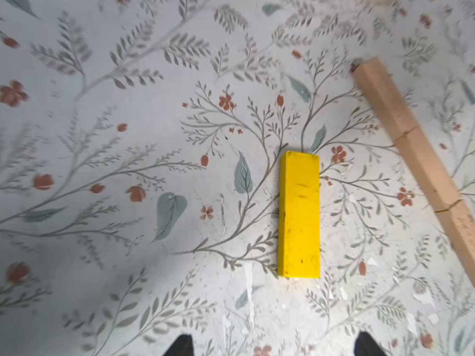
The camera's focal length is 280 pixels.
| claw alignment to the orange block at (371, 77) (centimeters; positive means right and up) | 9, 6 |
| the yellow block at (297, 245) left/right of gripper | right |
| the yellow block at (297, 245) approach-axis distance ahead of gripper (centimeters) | 10 |
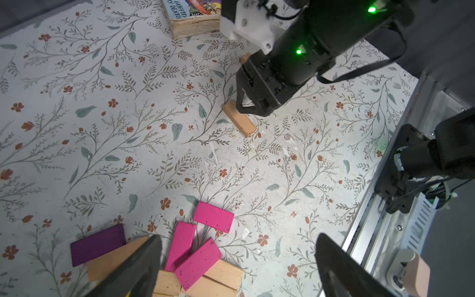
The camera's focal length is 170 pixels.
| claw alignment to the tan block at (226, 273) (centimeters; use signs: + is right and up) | -2, -17 |
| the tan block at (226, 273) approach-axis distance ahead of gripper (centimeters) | 7 |
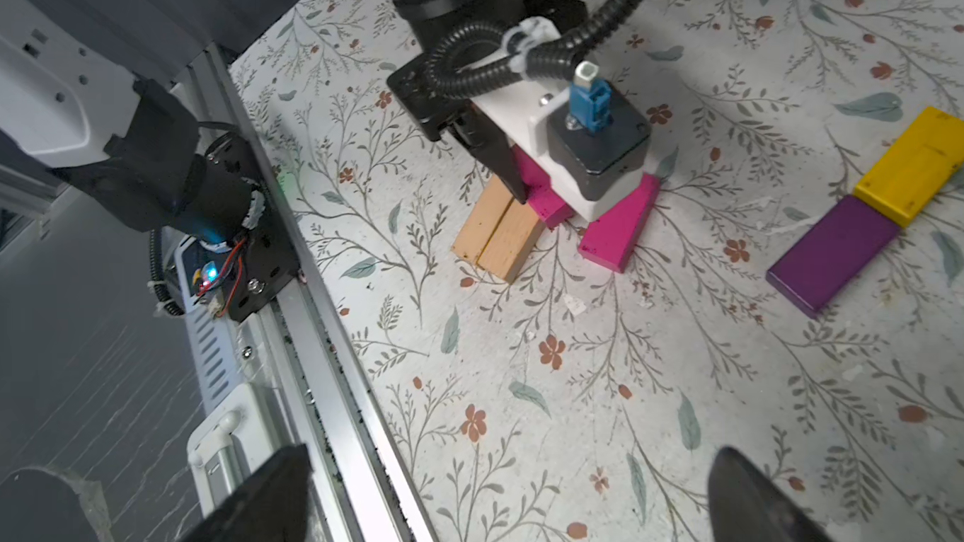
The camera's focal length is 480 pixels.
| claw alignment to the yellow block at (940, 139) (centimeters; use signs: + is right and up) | 22, 0 |
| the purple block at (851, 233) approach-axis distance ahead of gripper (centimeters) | 16 |
